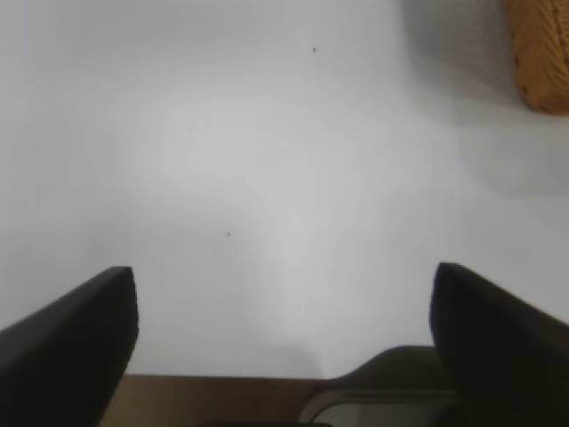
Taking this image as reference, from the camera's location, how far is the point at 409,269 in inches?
13.22

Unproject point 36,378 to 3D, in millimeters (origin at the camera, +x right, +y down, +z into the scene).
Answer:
(-42, 29, 77)

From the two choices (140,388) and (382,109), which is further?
(382,109)

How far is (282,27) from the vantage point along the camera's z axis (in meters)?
0.376

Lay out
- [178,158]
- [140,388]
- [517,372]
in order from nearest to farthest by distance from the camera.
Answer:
[517,372] < [140,388] < [178,158]

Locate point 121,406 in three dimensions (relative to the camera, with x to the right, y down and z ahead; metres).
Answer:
(-0.112, 0.136, 0.307)

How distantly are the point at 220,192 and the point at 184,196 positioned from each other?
2.6 centimetres

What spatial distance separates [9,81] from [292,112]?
0.218m

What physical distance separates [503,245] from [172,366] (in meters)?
0.253

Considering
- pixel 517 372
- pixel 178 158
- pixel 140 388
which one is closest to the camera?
pixel 517 372

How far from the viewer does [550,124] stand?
36.5 centimetres

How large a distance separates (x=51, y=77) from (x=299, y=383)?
29.4cm

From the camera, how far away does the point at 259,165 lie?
349 millimetres

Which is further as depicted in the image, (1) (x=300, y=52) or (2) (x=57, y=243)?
(1) (x=300, y=52)

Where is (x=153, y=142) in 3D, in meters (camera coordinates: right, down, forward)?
(-0.104, -0.045, 0.349)

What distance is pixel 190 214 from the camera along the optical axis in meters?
0.338

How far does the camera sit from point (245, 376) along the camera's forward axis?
315mm

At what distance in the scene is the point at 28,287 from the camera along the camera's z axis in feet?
1.055

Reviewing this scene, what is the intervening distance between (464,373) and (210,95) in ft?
0.983

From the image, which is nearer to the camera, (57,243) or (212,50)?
(57,243)

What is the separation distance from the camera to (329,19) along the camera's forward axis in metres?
0.380

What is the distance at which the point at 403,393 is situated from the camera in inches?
12.21

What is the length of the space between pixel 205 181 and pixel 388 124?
14.8 centimetres
